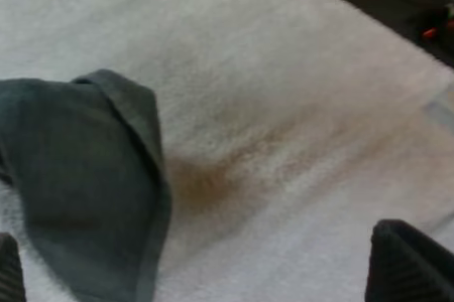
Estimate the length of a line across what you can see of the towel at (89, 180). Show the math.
Actual size ~ 12.2 cm
Edges: (27, 230), (158, 126)
Size in the image = sqrt((158 - 27)**2 + (230 - 126)**2) = 167 px
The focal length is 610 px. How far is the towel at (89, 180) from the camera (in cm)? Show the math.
Depth = focal length * actual size / size in the image = 610 * 12.2 / 167 = 44.6 cm
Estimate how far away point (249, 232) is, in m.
0.493
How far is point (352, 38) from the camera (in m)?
0.708
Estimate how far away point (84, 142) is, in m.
0.441
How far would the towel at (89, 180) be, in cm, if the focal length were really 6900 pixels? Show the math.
Depth = focal length * actual size / size in the image = 6900 * 12.2 / 167 = 504.1 cm
